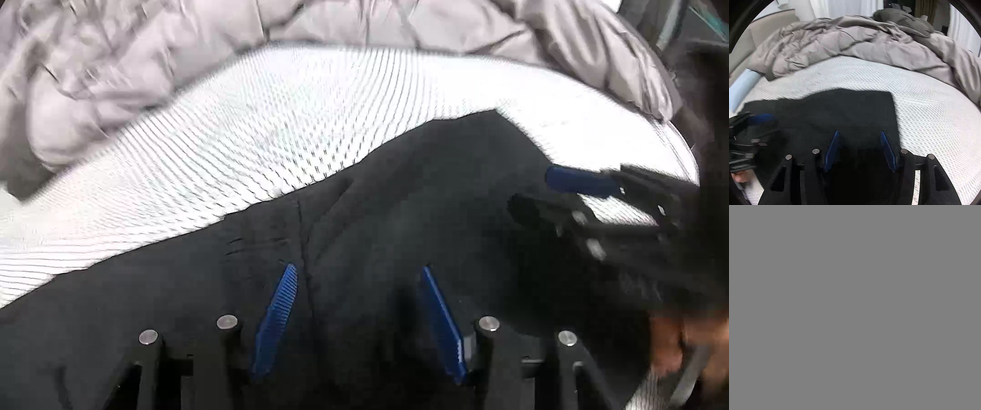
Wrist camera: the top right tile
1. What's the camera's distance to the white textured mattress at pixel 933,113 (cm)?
17.9
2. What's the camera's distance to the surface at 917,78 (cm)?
27.5
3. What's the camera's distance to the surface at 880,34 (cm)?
34.3
